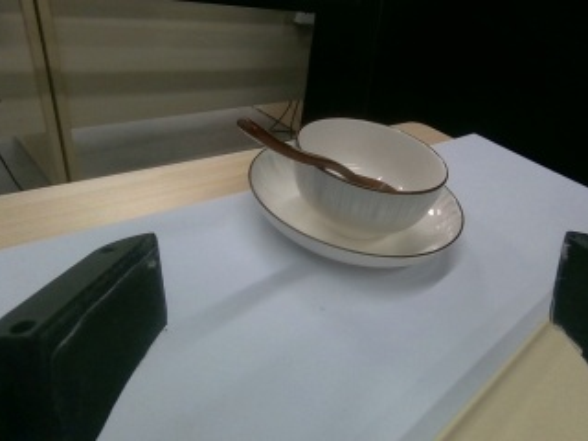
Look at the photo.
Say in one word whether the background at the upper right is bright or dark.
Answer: Dark
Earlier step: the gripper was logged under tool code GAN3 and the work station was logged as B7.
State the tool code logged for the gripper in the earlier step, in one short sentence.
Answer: The gripper's tool code was GAN3.
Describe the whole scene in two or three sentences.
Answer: A white bowl with a dark rim sits on a matching shallow dish, with a brown spoon resting in the bowl. They stand on a pale surface covering part of a light wooden table, and two dark gripper fingers show at the left and right edges. The background has a beige panel on the left and a very dark area on the right.
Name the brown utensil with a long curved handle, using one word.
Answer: Spoon
What is the distance between the camera and the point at column 394, row 412?
Answer: 20.4 cm
farther from camera: the spot at pixel column 555, row 394 or the point at column 201, row 46?
Answer: the point at column 201, row 46
